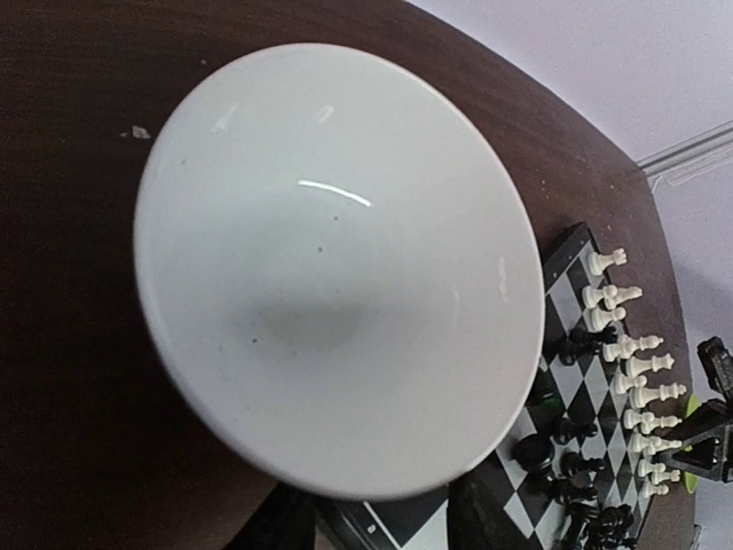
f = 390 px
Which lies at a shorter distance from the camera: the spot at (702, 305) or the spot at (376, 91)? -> spot at (376, 91)
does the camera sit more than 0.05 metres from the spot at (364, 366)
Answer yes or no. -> Yes
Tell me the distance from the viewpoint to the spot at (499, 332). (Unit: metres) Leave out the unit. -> 0.114
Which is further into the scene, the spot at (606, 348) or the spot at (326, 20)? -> spot at (606, 348)
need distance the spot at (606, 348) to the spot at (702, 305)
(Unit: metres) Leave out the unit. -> 0.516
